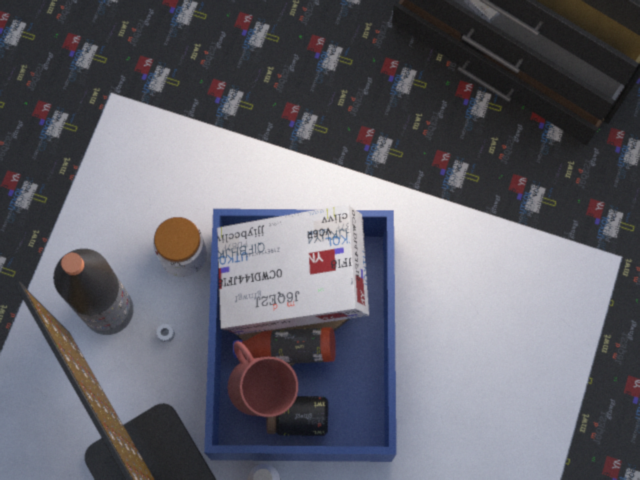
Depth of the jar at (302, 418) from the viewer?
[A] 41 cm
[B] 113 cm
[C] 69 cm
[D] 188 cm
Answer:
[D]
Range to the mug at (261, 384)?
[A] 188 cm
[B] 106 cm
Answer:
[A]
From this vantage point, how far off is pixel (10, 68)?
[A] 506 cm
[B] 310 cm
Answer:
[B]
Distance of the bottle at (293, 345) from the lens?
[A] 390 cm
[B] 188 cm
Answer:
[B]
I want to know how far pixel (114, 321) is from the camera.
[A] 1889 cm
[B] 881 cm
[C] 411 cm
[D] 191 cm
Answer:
[D]
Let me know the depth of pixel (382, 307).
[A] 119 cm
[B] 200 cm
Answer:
[B]
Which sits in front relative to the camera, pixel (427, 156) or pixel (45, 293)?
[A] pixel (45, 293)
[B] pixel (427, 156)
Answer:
[A]
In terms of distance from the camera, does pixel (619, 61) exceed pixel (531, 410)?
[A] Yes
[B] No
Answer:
[A]
